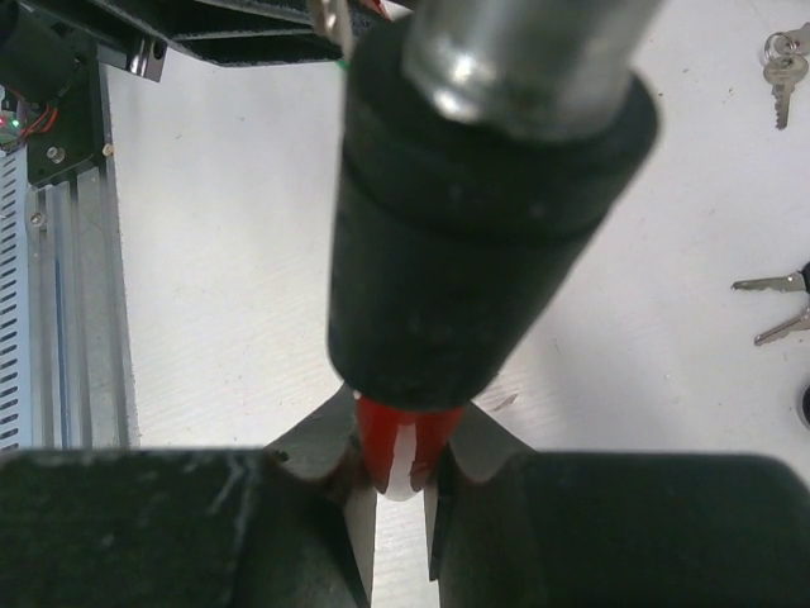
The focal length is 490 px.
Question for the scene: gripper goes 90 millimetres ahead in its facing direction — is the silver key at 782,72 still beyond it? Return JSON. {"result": true}
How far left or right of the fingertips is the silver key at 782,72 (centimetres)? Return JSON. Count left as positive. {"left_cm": -20.8}
